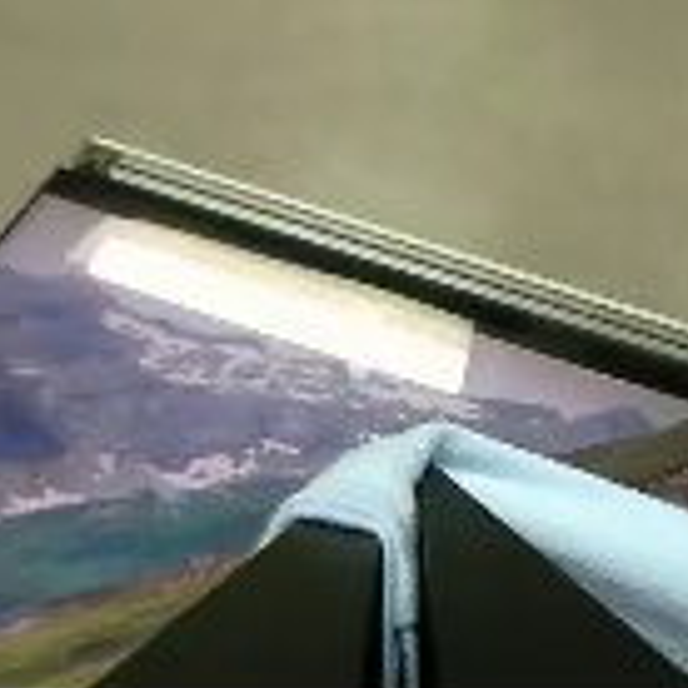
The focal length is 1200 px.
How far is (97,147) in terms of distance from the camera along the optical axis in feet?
3.14

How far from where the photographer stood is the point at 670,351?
0.93 meters

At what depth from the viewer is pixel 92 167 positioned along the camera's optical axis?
951 millimetres

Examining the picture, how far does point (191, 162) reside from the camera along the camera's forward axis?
3.137 feet

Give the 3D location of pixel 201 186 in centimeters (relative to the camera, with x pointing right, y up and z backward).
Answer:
(-11.2, 12.5, -94.9)

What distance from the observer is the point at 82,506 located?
2.554ft

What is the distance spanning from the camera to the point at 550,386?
91.1cm

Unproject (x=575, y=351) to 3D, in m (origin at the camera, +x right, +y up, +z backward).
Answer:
(0.181, -0.006, -0.930)

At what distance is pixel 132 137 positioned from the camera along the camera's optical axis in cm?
96.4

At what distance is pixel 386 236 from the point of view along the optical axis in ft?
3.10

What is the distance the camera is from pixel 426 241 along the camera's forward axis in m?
0.94
